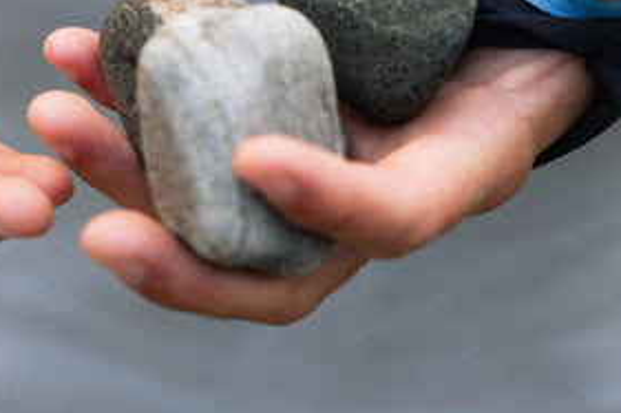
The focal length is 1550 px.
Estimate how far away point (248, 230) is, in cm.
39.3
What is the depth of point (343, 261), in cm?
41.2
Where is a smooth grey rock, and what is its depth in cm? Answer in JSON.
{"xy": [224, 111], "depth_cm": 40.6}
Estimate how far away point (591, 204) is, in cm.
57.3
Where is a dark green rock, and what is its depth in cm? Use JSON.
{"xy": [385, 9], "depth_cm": 45.2}
